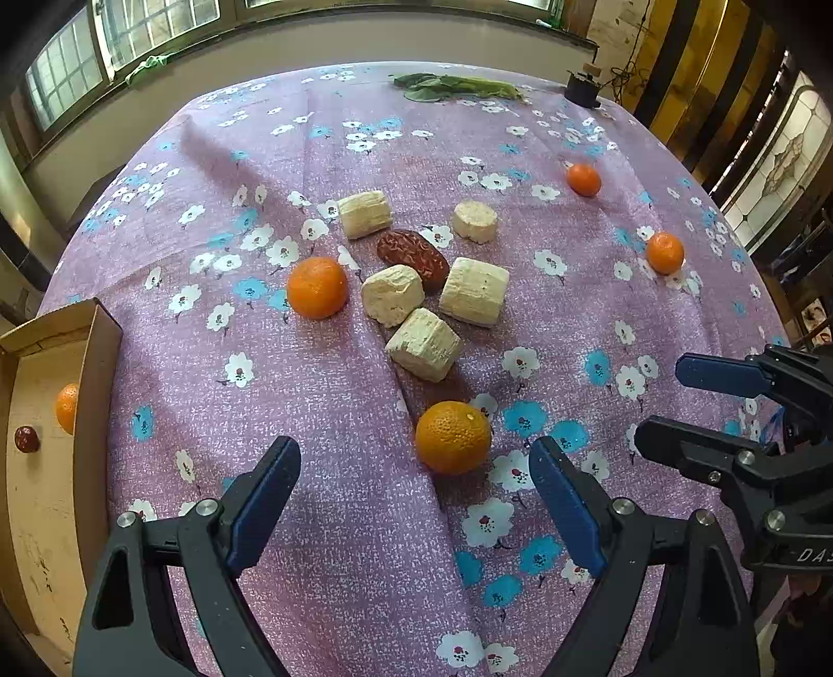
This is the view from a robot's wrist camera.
**If you measured straight from the purple floral cloth at (391,569) to the orange at (452,433) with a ruler, what would you get?**
About 63 millimeters apart.

**Width of the orange at (452,433) please.**
About 32 millimeters across.

**How far does the camera sit from the orange at (452,433)?**
It's roughly 125 millimeters from the lens.

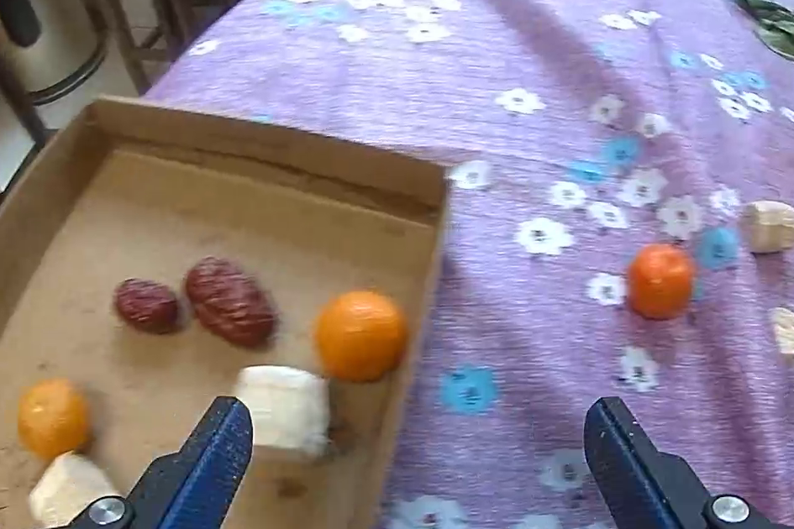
**If you measured straight from the purple floral cloth at (572,55) to the orange at (362,328) with a ruler, what would you get?**
About 232 millimeters apart.

**How far does the camera sit from the orange at (362,328)?**
It's roughly 188 millimeters from the lens.

